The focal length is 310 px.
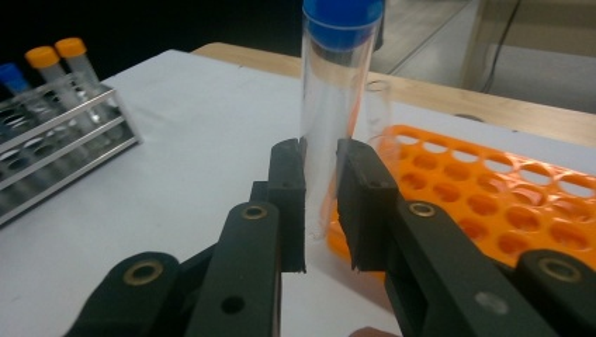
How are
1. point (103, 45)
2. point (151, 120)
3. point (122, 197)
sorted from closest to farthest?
point (122, 197) < point (151, 120) < point (103, 45)

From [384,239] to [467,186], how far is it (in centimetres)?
15.6

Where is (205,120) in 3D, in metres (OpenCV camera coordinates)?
(-0.120, -0.063, 0.400)

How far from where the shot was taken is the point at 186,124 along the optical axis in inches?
15.62

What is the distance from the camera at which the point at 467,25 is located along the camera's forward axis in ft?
7.688

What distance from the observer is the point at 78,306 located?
224mm

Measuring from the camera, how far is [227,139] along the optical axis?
0.361 meters

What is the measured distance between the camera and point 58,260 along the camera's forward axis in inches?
10.11

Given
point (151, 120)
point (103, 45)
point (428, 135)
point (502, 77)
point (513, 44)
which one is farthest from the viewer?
point (502, 77)

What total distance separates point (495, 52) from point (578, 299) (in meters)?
1.544

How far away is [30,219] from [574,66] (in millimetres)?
2287

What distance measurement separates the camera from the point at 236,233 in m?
0.066

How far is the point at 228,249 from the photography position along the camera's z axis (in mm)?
61

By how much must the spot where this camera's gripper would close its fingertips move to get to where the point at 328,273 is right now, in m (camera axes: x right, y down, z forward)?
(0.014, 0.070, 0.111)

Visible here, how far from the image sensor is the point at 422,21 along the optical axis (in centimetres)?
250.7

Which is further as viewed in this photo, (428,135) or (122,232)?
(122,232)

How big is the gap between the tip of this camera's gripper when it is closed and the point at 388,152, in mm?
123

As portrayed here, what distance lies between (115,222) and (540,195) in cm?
33.8

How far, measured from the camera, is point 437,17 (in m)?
2.549

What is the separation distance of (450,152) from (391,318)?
0.421 ft

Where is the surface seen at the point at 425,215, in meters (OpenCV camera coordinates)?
(0.030, 0.011, 0.073)

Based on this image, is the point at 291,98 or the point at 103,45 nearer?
the point at 291,98

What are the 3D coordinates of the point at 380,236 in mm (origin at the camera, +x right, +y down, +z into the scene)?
(22, 18, 81)

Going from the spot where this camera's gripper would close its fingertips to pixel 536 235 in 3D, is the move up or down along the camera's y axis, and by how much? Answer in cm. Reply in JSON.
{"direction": "down", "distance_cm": 3.2}

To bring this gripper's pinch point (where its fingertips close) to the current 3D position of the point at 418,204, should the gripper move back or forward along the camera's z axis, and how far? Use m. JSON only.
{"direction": "back", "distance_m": 0.035}

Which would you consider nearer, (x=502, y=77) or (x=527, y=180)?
(x=527, y=180)

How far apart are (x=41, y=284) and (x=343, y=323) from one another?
0.238 metres
